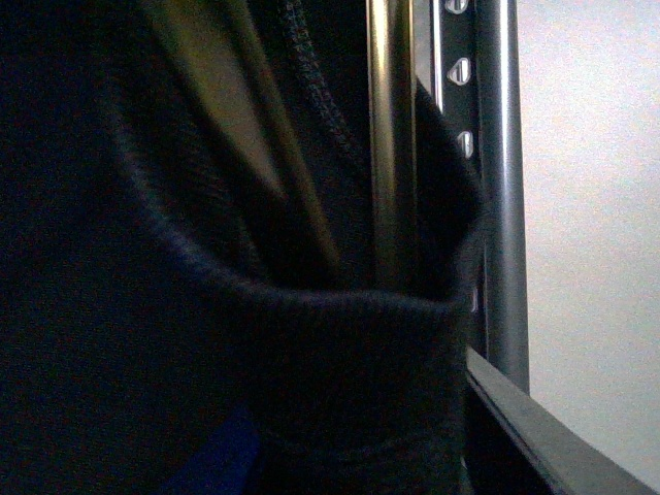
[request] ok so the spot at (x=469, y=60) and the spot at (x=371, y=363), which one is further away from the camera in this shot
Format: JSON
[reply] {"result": "spot at (x=469, y=60)"}
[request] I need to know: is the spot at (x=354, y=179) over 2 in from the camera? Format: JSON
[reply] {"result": true}
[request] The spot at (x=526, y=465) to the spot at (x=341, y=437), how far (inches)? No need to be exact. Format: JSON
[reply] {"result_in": 1}
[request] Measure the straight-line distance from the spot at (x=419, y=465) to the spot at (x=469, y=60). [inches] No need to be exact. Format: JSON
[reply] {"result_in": 11}
